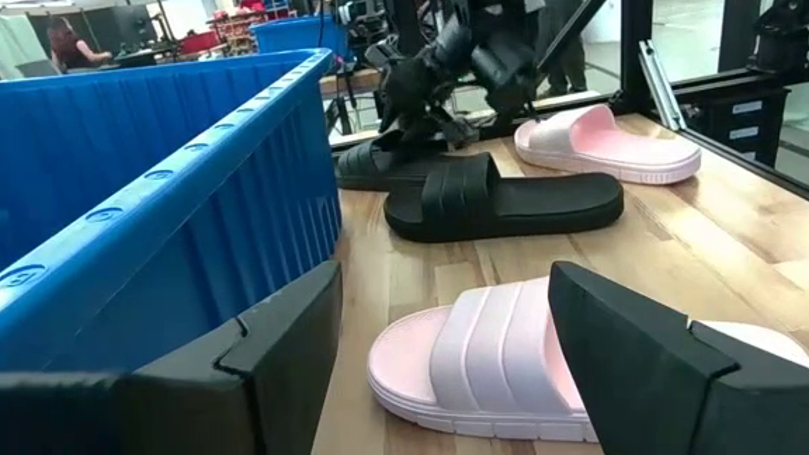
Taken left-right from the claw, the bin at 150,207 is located 99 mm to the left.
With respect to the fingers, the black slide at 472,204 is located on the right.
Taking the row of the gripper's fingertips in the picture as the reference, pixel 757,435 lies below it.
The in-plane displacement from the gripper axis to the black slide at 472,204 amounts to 45 mm to the right and 96 mm down.
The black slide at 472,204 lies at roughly 450 mm from the camera.
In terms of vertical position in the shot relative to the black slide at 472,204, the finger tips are further down.
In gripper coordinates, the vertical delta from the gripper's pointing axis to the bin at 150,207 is 3 mm up.
